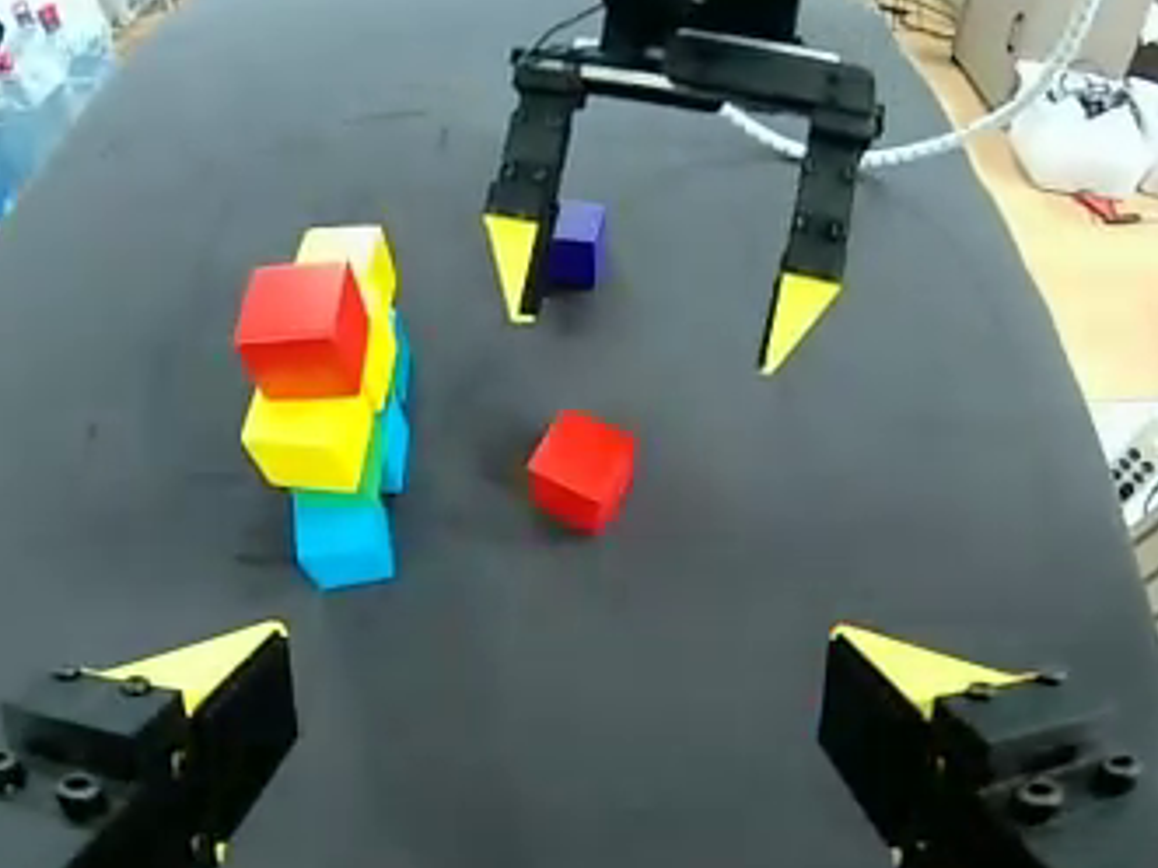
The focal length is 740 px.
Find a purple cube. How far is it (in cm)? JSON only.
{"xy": [579, 232], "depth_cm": 33.7}
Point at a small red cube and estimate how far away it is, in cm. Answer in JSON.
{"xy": [579, 467], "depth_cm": 26.5}
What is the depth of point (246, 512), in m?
0.290
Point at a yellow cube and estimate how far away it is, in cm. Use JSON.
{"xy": [306, 442], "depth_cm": 20.7}
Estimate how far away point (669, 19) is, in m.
0.227
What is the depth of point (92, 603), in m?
0.262
